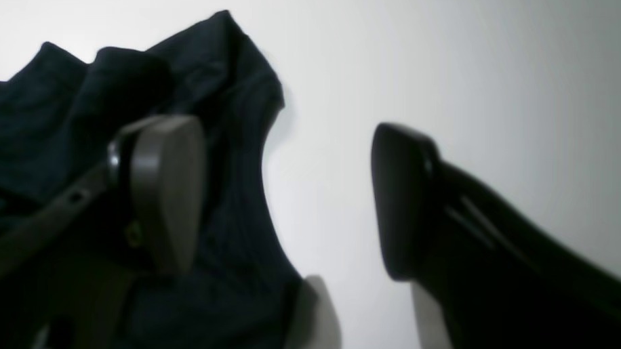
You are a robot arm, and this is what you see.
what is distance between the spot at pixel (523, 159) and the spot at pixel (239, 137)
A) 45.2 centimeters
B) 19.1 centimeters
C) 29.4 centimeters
B)
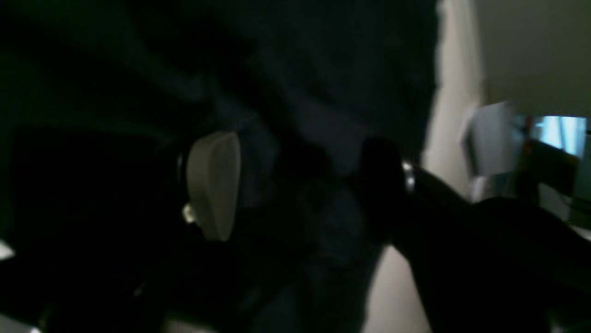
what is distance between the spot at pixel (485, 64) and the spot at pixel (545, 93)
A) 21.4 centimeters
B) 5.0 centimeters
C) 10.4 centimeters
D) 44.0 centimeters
C)
